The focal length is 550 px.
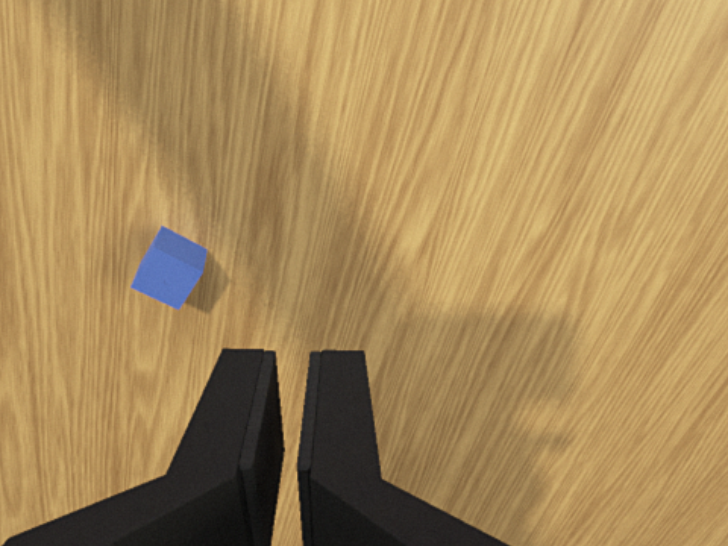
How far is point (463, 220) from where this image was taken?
0.773ft

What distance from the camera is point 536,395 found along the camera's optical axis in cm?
29.2

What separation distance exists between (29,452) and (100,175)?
15.1 centimetres

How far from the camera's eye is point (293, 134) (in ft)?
0.680

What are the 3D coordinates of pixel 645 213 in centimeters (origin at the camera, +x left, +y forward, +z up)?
(-12.4, 24.8, 2.6)

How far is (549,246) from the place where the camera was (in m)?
0.249

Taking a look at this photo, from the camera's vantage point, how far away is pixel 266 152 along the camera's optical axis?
209mm

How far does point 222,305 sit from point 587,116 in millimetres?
168

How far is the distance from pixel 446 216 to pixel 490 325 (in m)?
0.064

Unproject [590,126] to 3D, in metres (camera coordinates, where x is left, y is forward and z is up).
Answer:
(-0.090, 0.225, 0.058)

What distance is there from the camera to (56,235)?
211 mm

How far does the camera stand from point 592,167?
23.4 centimetres

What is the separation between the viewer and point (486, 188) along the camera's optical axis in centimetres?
23.0

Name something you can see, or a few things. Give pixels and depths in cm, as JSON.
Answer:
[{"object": "block", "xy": [170, 269], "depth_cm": 20.3}]

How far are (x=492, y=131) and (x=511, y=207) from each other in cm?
3.5
